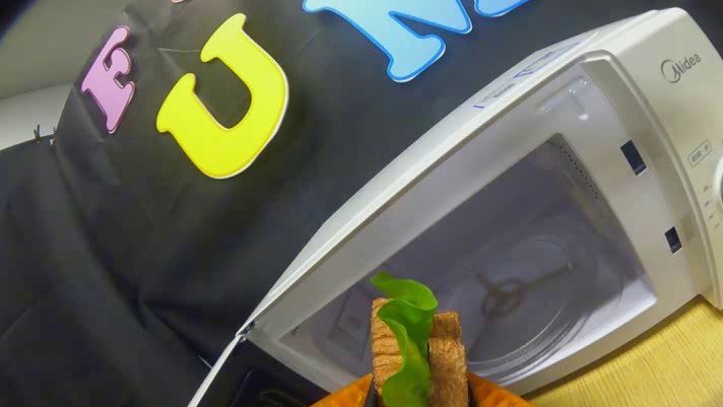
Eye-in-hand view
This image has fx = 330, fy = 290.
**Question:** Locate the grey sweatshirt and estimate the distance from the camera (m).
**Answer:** no grey sweatshirt in view

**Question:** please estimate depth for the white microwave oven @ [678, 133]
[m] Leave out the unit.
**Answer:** 0.096

